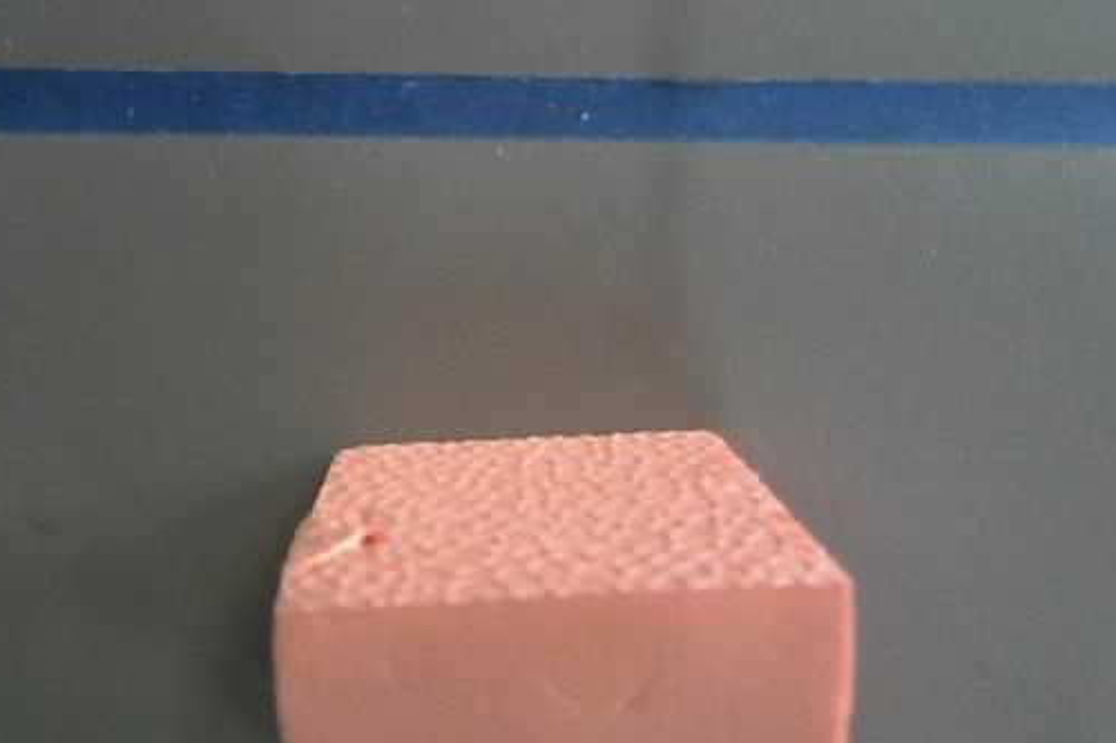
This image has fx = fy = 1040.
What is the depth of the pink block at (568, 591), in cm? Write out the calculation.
True size ≈ 5.9 cm
Edges: (280, 591), (851, 591)
Size in the image = 851 - 280 = 571 px
Depth = focal length · true size / size in the image = 1040 · 5.9 / 571 = 10.7 cm
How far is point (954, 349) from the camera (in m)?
0.164
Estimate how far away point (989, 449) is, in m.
0.164
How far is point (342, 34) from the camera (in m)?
0.160
